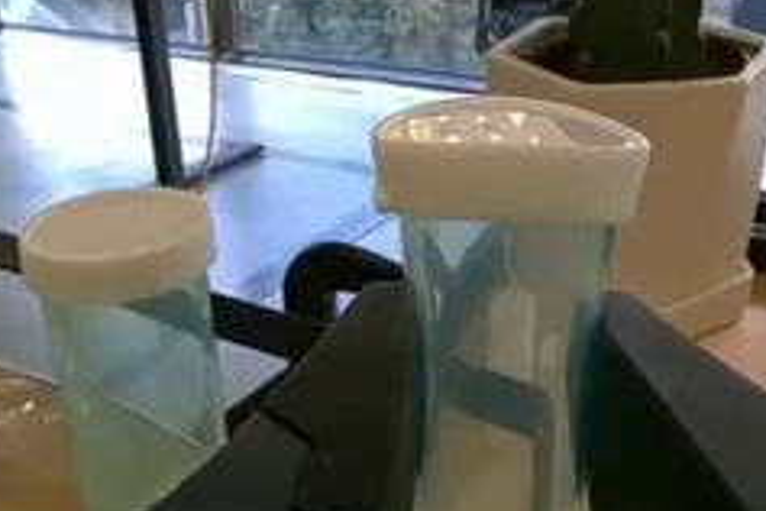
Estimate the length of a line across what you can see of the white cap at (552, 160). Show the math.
Real size: about 2.4 cm
Opposite edges: (376, 160), (648, 160)
Size in pixels = 648 - 376 = 272 px
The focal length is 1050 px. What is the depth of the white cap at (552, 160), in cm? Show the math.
Distance from the camera = focal length * real size / size in pixels = 1050 * 2.4 / 272 = 9.3 cm
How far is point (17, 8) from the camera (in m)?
4.561
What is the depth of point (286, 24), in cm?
380.9
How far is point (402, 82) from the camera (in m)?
3.683
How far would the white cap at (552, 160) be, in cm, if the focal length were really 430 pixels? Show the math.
Distance from the camera = focal length * real size / size in pixels = 430 * 2.4 / 272 = 3.8 cm
